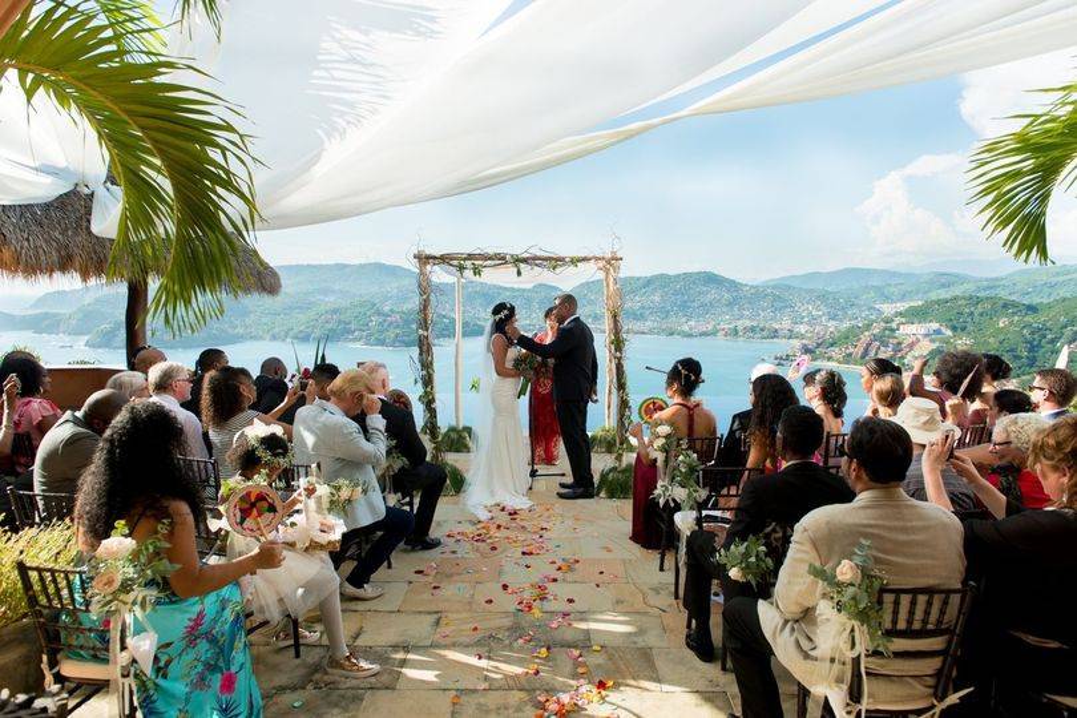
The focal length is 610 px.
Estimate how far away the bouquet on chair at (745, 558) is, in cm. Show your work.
Edges: (716, 560), (773, 560)
Actual size ≈ 23.5 cm
Apparent size = 773 - 716 = 57 px
Depth = focal length × actual size / apparent size = 610 × 23.5 / 57 = 251.5 cm
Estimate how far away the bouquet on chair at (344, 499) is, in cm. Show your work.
Edges: (327, 492), (364, 492)
Actual size ≈ 20.7 cm
Apparent size = 364 - 327 = 37 px
Depth = focal length × actual size / apparent size = 610 × 20.7 / 37 = 341.3 cm
